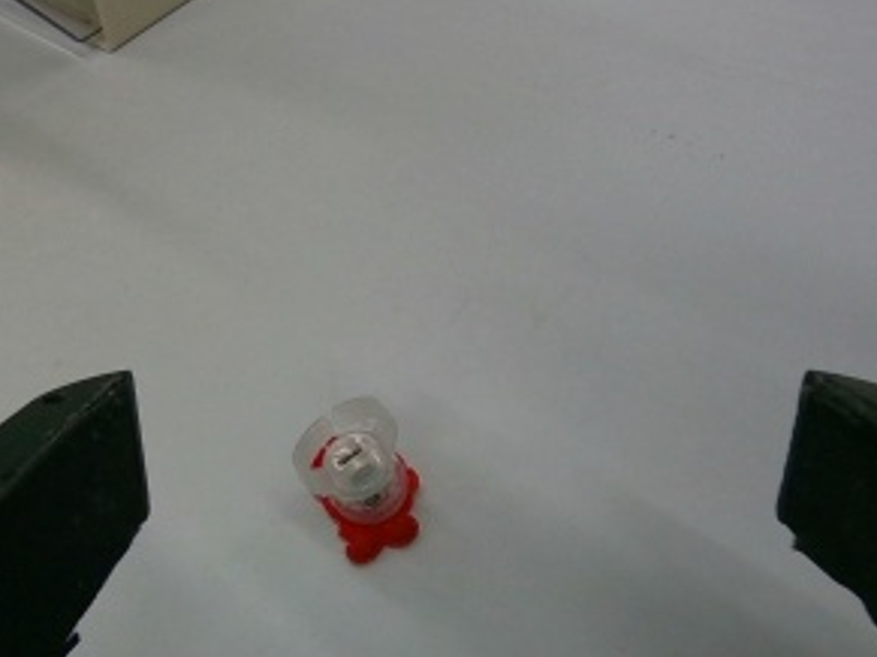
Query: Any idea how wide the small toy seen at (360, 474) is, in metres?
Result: 0.019 m.
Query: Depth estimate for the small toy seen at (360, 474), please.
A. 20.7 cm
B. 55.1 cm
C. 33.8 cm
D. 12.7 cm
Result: D. 12.7 cm
